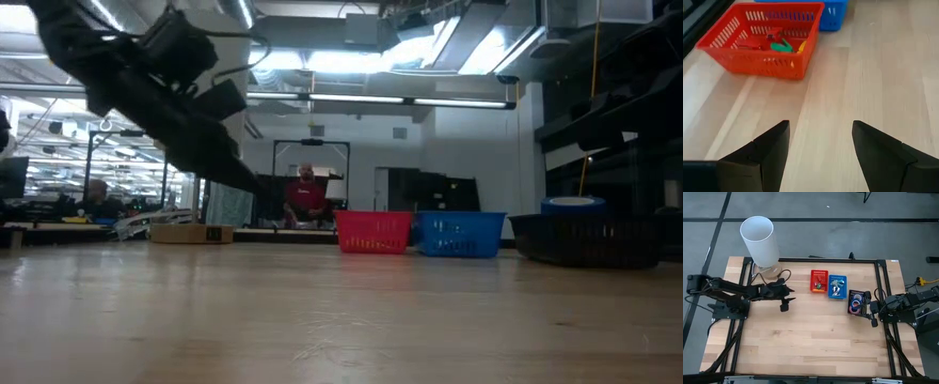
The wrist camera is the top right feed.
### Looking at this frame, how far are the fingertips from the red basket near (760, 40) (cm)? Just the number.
24.4

